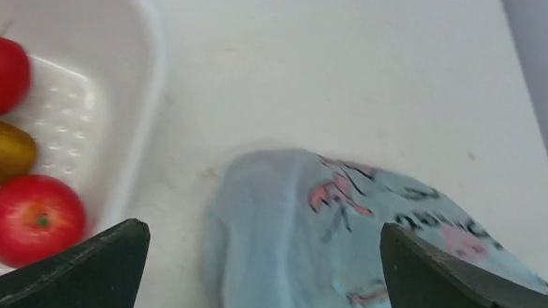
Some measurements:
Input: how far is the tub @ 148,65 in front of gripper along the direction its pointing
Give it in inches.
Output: 6.6
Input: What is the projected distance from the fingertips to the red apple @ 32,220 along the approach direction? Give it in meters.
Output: 0.084
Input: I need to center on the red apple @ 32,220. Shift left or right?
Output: left
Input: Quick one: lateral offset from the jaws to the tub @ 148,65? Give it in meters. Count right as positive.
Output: -0.088
